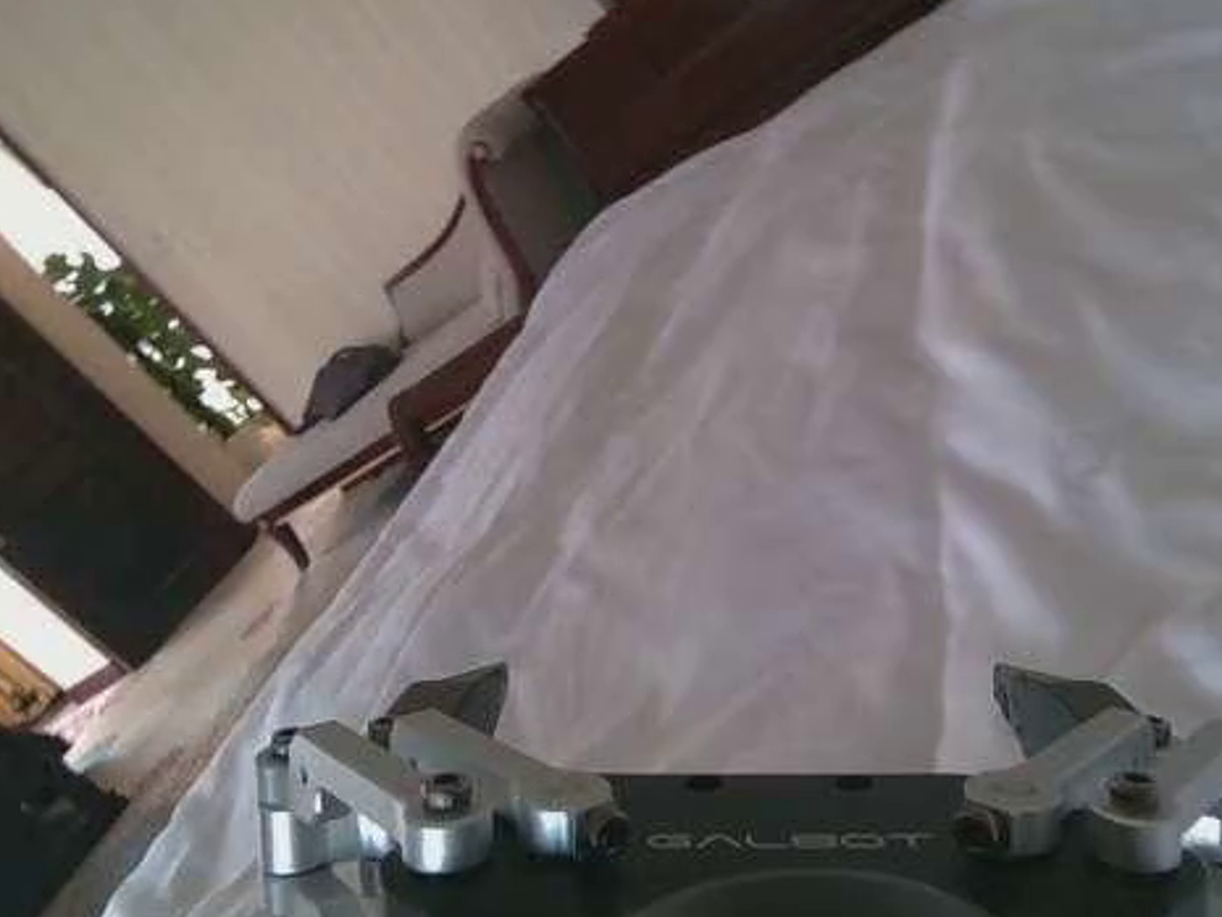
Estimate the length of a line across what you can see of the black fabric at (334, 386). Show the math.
Real size ≈ 39.5 cm
Edge pixels: (305, 411), (382, 347)
Size in the image = √((382 − 305)² + (411 − 347)²) = 100 px
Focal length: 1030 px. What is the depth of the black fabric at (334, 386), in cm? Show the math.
Depth = focal length × real size ÷ size in the image = 1030 × 39.5 ÷ 100 = 406.9 cm
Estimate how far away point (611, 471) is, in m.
0.752
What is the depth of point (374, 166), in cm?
382.2
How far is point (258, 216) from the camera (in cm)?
402.7
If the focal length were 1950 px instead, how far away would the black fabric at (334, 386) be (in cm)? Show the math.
Depth = focal length × real size ÷ size in the image = 1950 × 39.5 ÷ 100 = 770.2 cm
